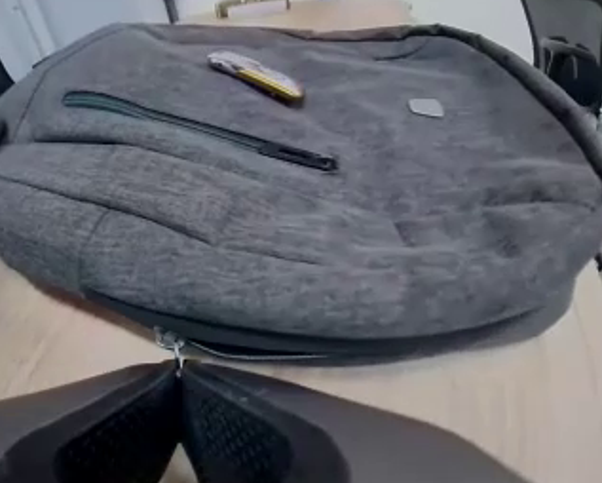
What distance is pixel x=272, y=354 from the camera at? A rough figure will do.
The distance between the camera and pixel x=272, y=354 comes out to 0.13 m.
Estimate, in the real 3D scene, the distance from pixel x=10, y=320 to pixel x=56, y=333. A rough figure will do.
Pixel x=10, y=320 and pixel x=56, y=333 sit about 0.04 m from each other.
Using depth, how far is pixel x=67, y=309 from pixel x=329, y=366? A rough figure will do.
The straight-line distance between pixel x=67, y=309 and pixel x=329, y=366 is 0.14 m.
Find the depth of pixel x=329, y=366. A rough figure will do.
From the lens, pixel x=329, y=366 is about 0.13 m away.
